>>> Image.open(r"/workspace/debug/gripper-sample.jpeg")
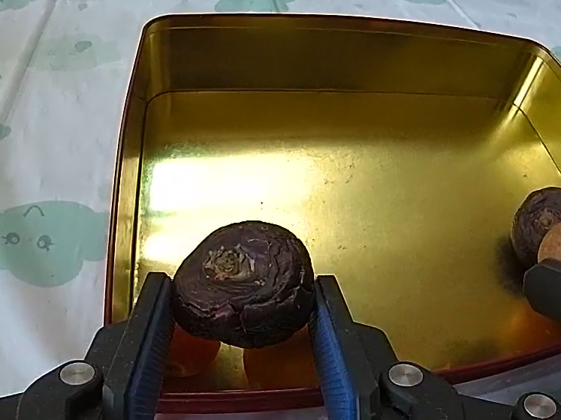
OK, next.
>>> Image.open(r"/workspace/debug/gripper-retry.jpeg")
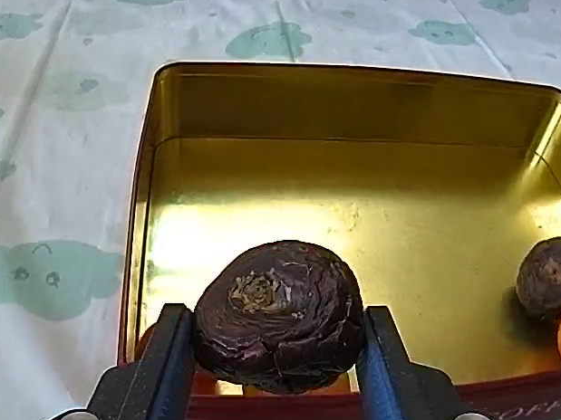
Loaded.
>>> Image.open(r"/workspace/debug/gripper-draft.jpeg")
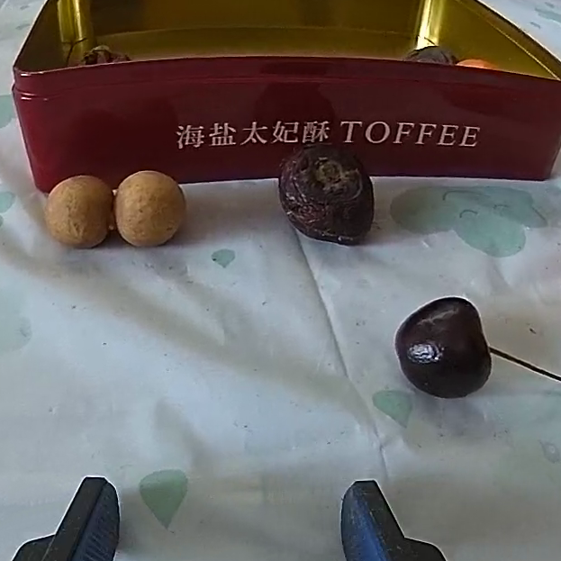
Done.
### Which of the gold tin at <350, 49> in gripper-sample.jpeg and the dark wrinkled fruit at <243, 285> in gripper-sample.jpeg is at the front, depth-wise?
the dark wrinkled fruit

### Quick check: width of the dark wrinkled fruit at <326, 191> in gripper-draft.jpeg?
about 32 mm

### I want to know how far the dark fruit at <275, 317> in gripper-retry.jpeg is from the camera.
about 106 mm

